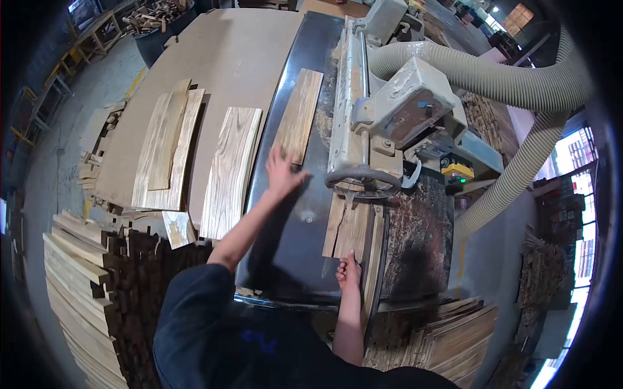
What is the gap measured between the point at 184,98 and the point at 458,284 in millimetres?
2795

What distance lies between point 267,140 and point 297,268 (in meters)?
0.45

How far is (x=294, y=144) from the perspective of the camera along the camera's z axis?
67.8 centimetres

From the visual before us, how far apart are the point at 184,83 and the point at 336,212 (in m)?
0.82

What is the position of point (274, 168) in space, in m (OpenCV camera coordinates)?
(-0.099, -0.079, 0.589)

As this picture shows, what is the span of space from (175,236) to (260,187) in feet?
1.13

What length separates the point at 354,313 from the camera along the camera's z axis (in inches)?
18.46

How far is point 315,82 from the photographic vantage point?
76.0 cm

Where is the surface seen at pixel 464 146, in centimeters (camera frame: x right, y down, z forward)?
(50.6, -15.7, 48.2)

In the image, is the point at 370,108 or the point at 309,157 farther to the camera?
the point at 309,157

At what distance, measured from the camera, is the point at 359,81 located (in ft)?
2.00

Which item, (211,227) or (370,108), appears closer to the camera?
(370,108)

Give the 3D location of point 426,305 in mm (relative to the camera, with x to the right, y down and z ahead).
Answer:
(544, 505, 693)

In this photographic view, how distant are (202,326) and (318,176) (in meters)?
0.58

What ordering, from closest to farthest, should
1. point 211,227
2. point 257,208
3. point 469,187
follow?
point 257,208 → point 211,227 → point 469,187

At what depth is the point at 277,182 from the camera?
0.56 meters

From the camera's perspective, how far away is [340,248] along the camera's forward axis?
627mm

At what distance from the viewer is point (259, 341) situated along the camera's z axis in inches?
8.83

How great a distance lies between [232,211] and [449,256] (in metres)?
0.93

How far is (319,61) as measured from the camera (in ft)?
2.64

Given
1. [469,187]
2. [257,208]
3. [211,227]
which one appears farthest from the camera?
[469,187]

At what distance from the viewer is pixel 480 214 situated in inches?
26.09

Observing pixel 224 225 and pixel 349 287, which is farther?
pixel 224 225
